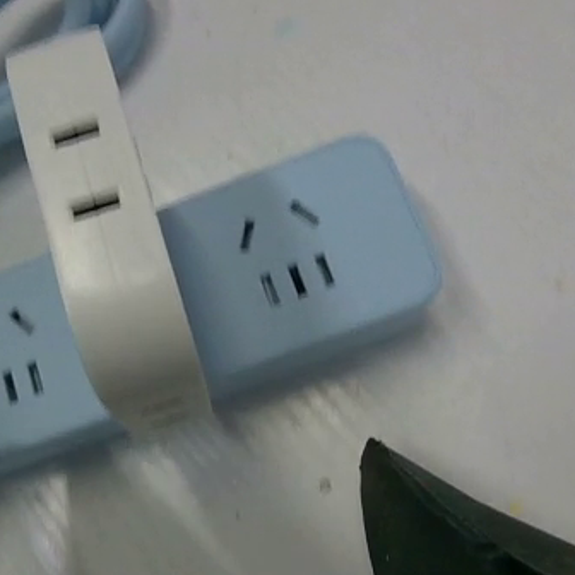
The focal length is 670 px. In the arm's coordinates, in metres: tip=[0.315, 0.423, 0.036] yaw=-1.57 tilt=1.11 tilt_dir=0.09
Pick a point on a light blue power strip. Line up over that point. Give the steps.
Light blue power strip: at (319, 284)
Where the gripper would land: (170, 459)
Gap right in the image: about 0.034 m
Gap up in the image: about 0.037 m
Image right, in the arm's axes = (cos(yaw), sin(yaw)) = (cos(-1.57), sin(-1.57)) = (0.001, -1.000)
Image up, in the arm's axes = (-sin(yaw), cos(yaw)) = (1.000, 0.001)
Move = gap right * image right + gap up * image up = 0.034 * (0.001, -1.000) + 0.037 * (1.000, 0.001) = (0.037, -0.034) m
Target = tip + move = (0.315, 0.423) + (0.037, -0.034) = (0.352, 0.389) m
Length of the move = sqrt(0.037^2 + (-0.034)^2) = 0.050 m
Lined up before moving (within 0.02 m)? 0.050 >= 0.02, so no
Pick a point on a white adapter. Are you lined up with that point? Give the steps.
White adapter: at (115, 296)
Where the gripper would land: (170, 459)
Gap right in the image: about 0.006 m (measured parallel to the ground, though from here the point appears left of the landing spot)
Gap up in the image: about 0.017 m
Image right, in the arm's axes = (cos(yaw), sin(yaw)) = (cos(-1.57), sin(-1.57)) = (0.001, -1.000)
Image up, in the arm's axes = (-sin(yaw), cos(yaw)) = (1.000, 0.001)
Move = gap right * image right + gap up * image up = 0.006 * (0.001, -1.000) + 0.017 * (1.000, 0.001) = (0.017, -0.006) m
Target = tip + move = (0.315, 0.423) + (0.017, -0.006) = (0.332, 0.417) m
Length of the move = sqrt(0.017^2 + (-0.006)^2) = 0.018 m
Lined up (within 0.02 m)? 0.018 < 0.02, so yes
